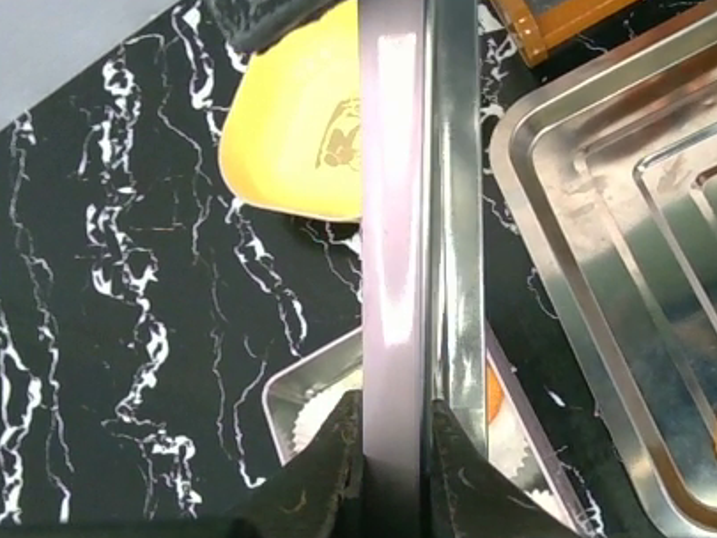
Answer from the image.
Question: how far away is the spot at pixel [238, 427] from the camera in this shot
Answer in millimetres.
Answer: I'd say 410mm.

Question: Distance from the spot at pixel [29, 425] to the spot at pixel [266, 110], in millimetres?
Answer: About 268mm.

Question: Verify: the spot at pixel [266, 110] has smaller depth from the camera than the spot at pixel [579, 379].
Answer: nope

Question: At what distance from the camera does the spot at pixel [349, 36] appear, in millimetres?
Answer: 451mm.

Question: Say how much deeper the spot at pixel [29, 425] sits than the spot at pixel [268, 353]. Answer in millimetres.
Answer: The spot at pixel [29, 425] sits 65mm further back.

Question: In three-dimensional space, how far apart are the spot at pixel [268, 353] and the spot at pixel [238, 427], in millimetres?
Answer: It's about 47mm.

